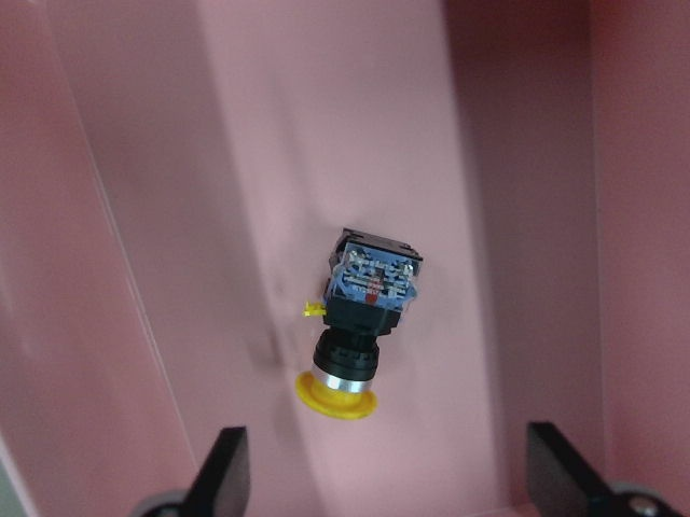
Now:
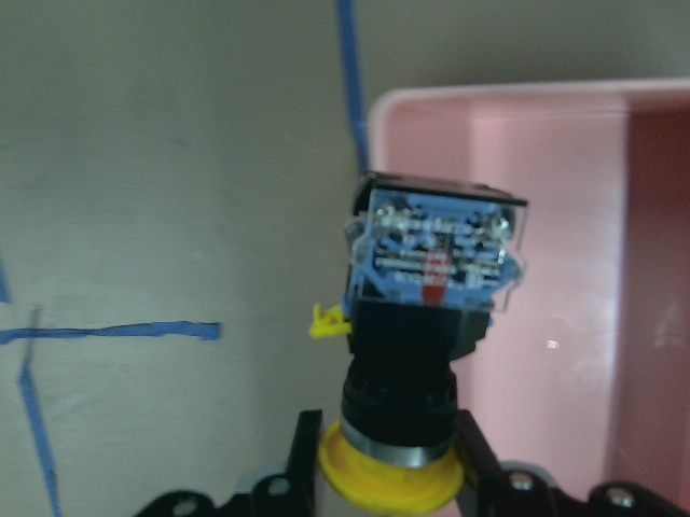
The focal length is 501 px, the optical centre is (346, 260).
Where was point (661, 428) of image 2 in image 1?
[563, 378]
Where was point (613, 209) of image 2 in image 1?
[429, 74]
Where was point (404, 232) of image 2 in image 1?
moved
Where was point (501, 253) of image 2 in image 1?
moved
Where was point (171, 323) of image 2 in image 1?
out of view
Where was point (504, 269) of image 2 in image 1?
moved
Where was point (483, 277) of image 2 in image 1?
moved
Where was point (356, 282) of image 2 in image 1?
moved
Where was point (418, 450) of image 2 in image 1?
moved
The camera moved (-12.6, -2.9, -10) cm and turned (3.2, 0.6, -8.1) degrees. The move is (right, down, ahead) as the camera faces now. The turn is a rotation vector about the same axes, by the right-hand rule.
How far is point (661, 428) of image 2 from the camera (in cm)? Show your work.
Match in image 1: (563, 378)
Lens distortion: small
Without the rotation = (563, 378) rotated by (-3.2, -0.6, 8.1) degrees = (539, 437)
Parallax in x = 539 - 661 = -122 px
Pixels from centre = 539 - 346 = 193 px
Depth = (focal length * move right - pixels from centre * move ahead) / parallax = (501 * (-12.6) - 193 * (-10)) / (-122) = (-6312.6 - (-1930)) / (-122) = -4382.6 / (-122) = 35.9 cm
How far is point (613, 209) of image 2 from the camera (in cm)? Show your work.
Match in image 1: (429, 74)
Lens distortion: small
Without the rotation = (429, 74) rotated by (-3.2, -0.6, 8.1) degrees = (445, 118)
Parallax in x = 445 - 613 = -168 px
Pixels from centre = 445 - 346 = 99 px
Depth = (focal length * move right - pixels from centre * move ahead) / parallax = (501 * (-12.6) - 99 * (-10)) / (-168) = (-6312.6 - (-990)) / (-168) = -5322.6 / (-168) = 31.7 cm
